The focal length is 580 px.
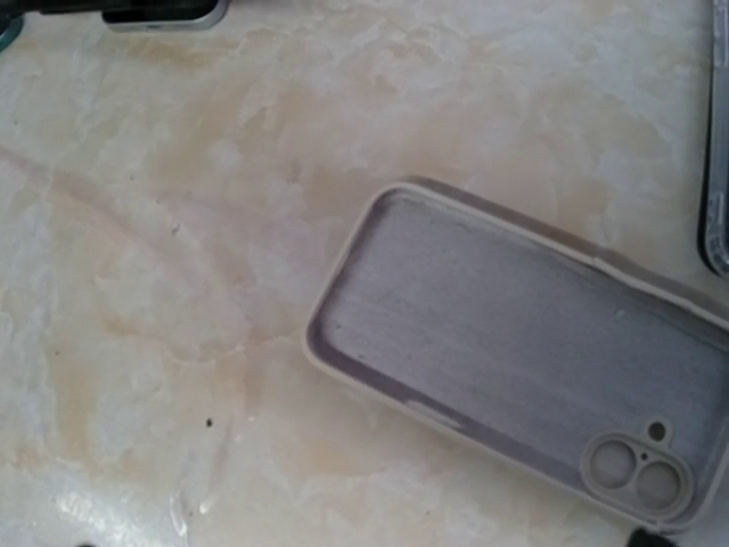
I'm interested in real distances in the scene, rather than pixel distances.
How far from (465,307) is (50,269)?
184 mm

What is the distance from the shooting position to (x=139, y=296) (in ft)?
0.766

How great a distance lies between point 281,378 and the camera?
0.214 meters

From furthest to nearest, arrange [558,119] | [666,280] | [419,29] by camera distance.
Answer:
[419,29] > [558,119] > [666,280]

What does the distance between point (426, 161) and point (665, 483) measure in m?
0.147

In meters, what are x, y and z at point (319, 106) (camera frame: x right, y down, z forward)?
(-0.016, -0.070, 0.238)

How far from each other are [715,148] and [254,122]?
0.602 feet

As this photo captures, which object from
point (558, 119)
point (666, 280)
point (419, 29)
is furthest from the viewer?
point (419, 29)

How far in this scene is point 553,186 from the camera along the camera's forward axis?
211 mm

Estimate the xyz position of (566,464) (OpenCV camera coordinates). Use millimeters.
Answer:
(71, 65, 187)

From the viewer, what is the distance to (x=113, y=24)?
271 mm

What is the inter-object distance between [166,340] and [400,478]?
0.106m

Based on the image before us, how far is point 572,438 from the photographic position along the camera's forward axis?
189mm

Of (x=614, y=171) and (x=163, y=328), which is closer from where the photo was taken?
(x=614, y=171)

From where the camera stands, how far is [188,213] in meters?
0.238

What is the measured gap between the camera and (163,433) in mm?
217

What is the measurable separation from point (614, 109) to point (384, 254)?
108 mm

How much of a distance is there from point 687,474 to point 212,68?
0.836 ft

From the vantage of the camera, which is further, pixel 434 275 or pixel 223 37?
pixel 223 37

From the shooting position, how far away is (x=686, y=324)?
0.622 ft

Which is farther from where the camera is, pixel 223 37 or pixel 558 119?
pixel 223 37

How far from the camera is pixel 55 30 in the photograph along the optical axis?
285 mm

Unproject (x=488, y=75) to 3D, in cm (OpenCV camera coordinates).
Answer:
(5.3, -8.1, 22.7)
